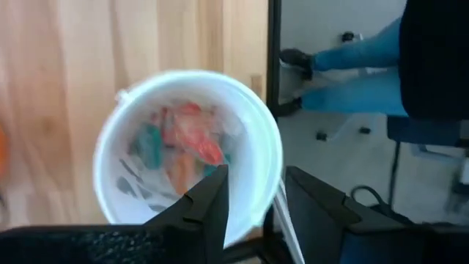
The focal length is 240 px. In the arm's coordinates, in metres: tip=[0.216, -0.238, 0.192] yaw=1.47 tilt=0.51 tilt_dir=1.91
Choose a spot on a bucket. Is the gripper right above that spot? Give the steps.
Bucket: pixel (130, 204)
Spot straight below the gripper: (183, 136)
Gap right in the picture: about -0.051 m
Gap up in the picture: about -0.051 m
Picture right, in the arm's axes = (cos(yaw), sin(yaw)) = (cos(1.47), sin(1.47)) = (0.101, 0.995)
Picture up, in the arm's axes = (-sin(yaw), cos(yaw)) = (-0.995, 0.101)
Move = gap right * picture right + gap up * picture up = -0.051 * (0.101, 0.995) + (-0.051) * (-0.995, 0.101) = (0.046, -0.056) m
New position = tip + move = (0.216, -0.238) + (0.046, -0.056) = (0.262, -0.294) m
Length of the move = sqrt(0.046^2 + (-0.056)^2) = 0.072 m
Lined up (within 0.02 m)? 0.072 >= 0.02, so no
